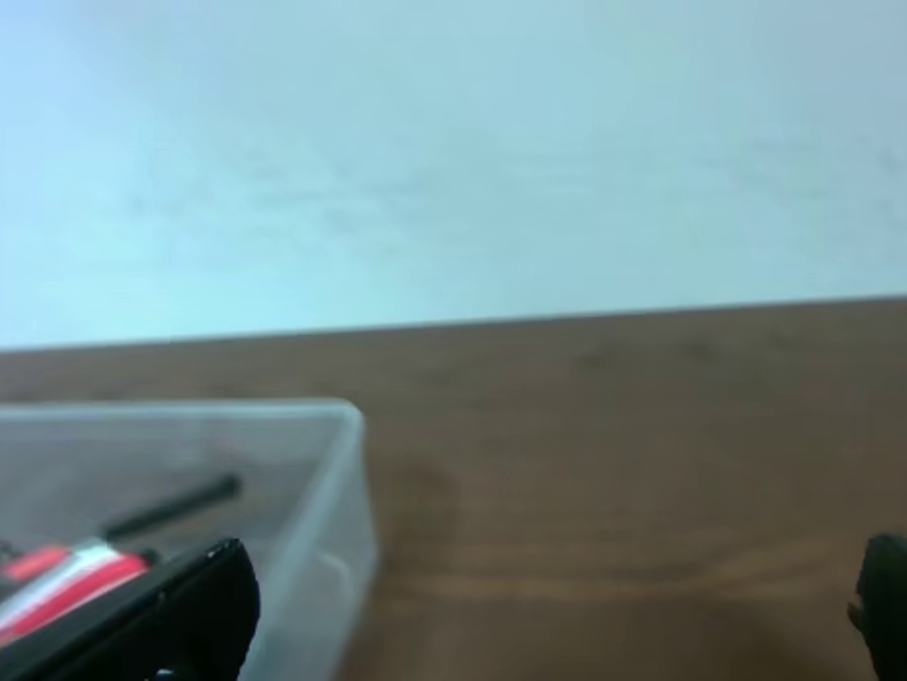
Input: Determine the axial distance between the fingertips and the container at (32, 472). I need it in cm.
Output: 26
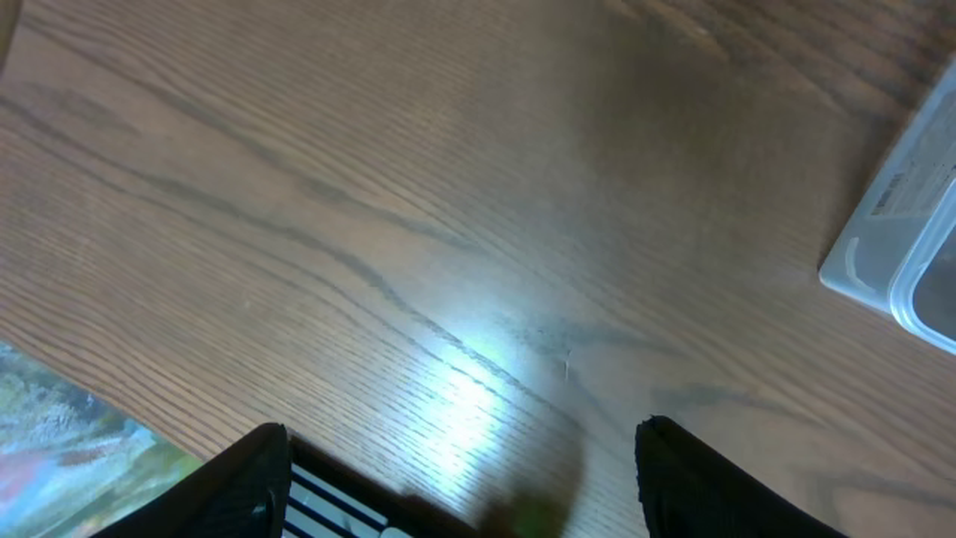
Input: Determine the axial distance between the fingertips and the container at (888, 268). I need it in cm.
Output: 14
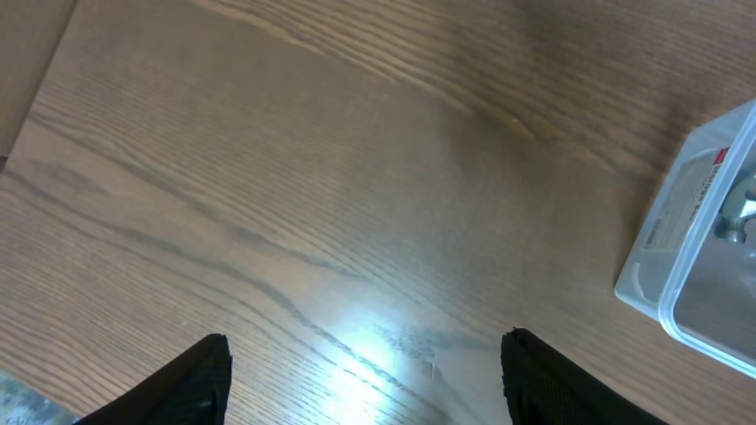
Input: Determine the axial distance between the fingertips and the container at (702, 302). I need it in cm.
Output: 18
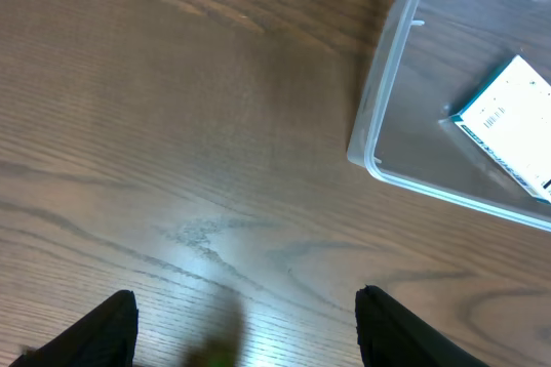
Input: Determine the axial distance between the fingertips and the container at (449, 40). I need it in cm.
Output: 29
